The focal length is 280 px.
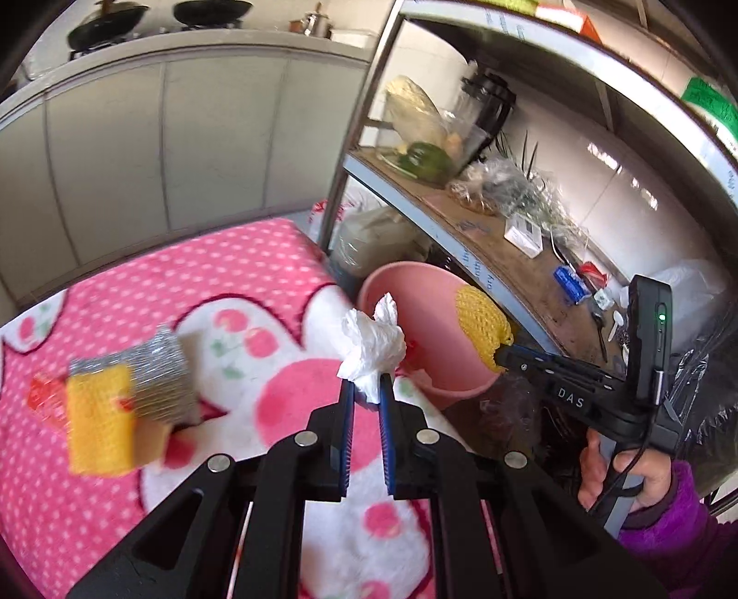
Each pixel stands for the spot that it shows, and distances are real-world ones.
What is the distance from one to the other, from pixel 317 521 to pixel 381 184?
539mm

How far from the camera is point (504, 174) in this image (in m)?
0.50

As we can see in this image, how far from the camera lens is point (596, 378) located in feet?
0.58

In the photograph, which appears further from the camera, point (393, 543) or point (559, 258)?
point (559, 258)

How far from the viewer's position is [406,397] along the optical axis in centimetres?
24.0

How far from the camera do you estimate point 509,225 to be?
0.47 meters

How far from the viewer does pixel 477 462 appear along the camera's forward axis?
6.9 cm

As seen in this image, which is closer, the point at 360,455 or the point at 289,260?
the point at 360,455

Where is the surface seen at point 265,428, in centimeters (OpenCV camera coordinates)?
(-7.9, 8.9, 20.0)

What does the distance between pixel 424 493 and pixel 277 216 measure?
1242 mm

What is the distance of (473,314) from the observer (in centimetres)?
23.8

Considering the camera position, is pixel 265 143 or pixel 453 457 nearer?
pixel 453 457

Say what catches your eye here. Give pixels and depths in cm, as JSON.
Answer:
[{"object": "crumpled white tissue", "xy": [371, 343], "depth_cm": 11.6}]

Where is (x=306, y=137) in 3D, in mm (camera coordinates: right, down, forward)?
(-229, -667, 912)

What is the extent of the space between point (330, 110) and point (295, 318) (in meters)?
0.98

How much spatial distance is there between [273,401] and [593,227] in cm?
78.6

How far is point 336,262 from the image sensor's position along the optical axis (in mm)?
708

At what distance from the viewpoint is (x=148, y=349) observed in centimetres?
19.0
